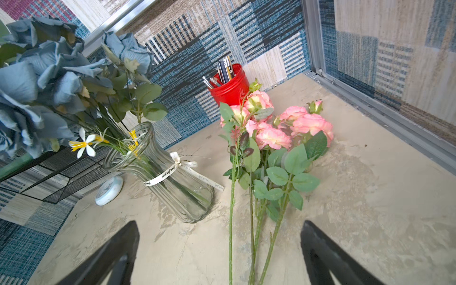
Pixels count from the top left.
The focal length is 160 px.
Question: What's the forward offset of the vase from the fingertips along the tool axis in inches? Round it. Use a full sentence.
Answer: The vase lies ahead of the gripper tips, along the gripper axis, by 7 inches.

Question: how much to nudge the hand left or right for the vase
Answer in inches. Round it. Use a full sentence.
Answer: The horizontal offset in the image from the tool tip to the vase is 3 inches to the left.

